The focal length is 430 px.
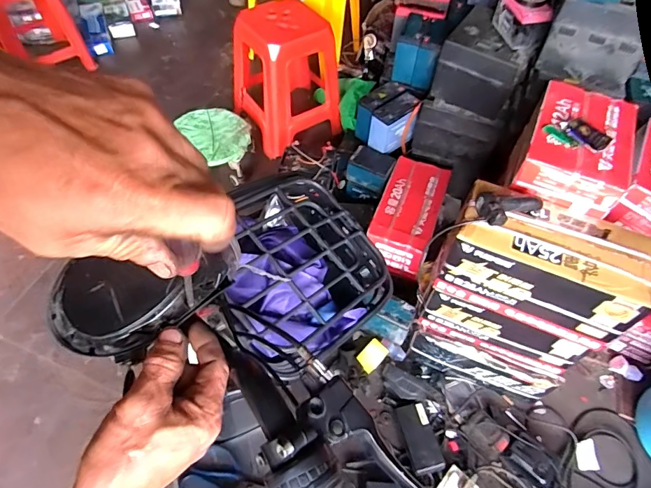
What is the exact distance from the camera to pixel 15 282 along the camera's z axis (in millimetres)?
1471

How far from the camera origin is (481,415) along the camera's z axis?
1161mm

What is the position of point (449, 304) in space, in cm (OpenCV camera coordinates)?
(30.8, 15.0, 105.8)

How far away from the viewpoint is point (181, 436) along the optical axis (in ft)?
0.909

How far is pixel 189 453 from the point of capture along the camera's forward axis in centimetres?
28.2

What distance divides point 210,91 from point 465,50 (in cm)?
119.9

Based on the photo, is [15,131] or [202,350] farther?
[202,350]

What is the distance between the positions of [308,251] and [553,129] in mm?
608

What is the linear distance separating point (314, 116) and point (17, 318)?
1.238m

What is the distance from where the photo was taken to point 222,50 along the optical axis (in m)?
2.176

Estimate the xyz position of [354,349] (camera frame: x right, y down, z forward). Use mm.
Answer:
(88, 312, 1276)

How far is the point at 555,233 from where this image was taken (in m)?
0.869

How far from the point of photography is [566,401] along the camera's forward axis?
122.8 cm

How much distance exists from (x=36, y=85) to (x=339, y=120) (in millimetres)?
1688

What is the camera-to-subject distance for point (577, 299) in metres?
0.854

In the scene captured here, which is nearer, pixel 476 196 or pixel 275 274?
pixel 275 274

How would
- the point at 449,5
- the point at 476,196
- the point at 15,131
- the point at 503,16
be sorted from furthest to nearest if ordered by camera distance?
the point at 449,5 → the point at 503,16 → the point at 476,196 → the point at 15,131

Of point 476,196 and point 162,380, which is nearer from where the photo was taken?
point 162,380

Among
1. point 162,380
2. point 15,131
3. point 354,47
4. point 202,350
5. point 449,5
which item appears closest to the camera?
point 15,131

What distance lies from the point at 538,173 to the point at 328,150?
826 mm

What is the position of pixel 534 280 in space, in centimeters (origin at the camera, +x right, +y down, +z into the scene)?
(42.3, 7.4, 86.4)

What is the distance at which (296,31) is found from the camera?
1.554 meters

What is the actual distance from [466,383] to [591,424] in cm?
35.3
